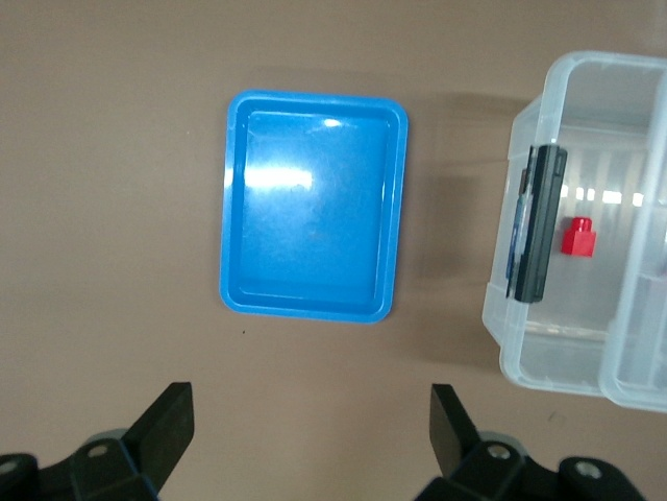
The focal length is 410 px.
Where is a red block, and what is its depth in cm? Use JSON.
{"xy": [578, 237], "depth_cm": 58.8}
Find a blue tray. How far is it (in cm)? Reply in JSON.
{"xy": [313, 204], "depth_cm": 62.6}
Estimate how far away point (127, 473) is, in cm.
9.3
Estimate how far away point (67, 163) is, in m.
0.63
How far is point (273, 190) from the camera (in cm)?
62.5
